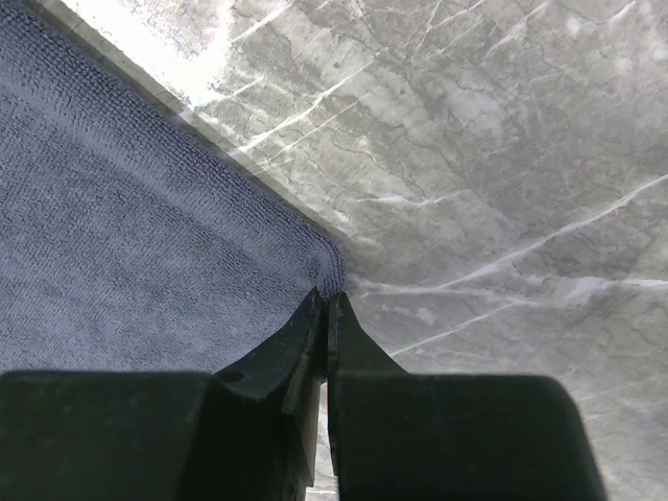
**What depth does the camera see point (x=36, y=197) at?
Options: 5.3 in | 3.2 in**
5.3 in

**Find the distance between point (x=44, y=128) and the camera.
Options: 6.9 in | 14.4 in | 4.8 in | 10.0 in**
4.8 in

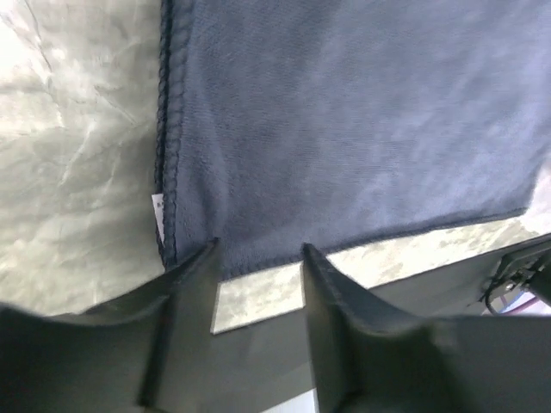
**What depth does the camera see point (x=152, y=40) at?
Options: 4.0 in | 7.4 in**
4.0 in

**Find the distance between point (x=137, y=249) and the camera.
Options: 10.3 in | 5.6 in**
5.6 in

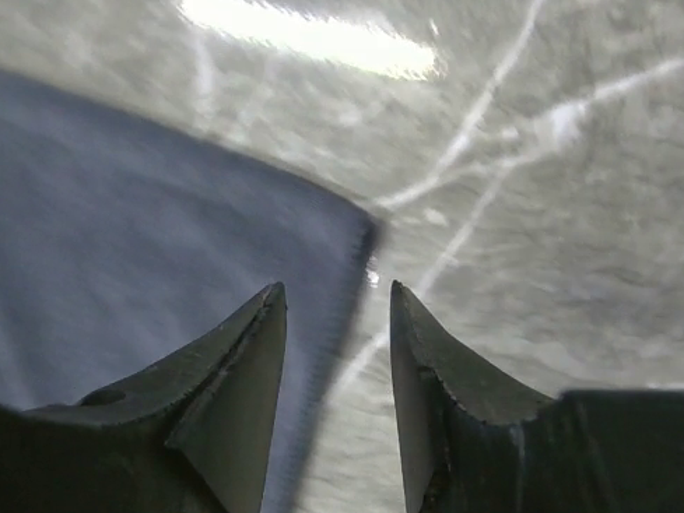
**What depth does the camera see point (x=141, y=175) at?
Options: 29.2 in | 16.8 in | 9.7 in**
9.7 in

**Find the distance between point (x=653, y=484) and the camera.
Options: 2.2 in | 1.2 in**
1.2 in

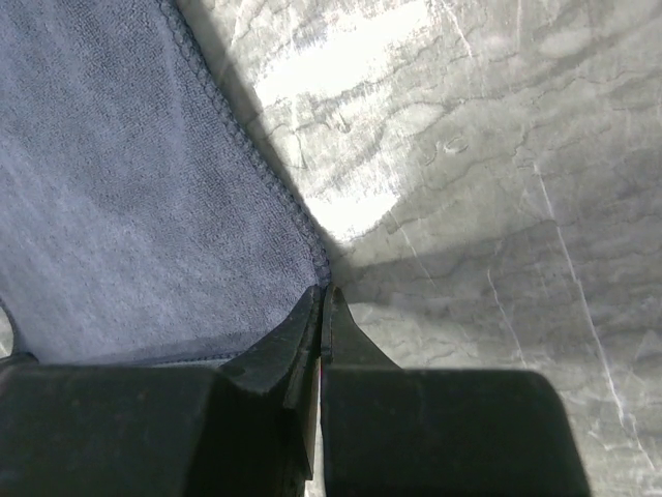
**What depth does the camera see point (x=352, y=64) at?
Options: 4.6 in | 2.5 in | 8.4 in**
4.6 in

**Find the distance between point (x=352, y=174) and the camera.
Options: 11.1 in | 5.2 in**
5.2 in

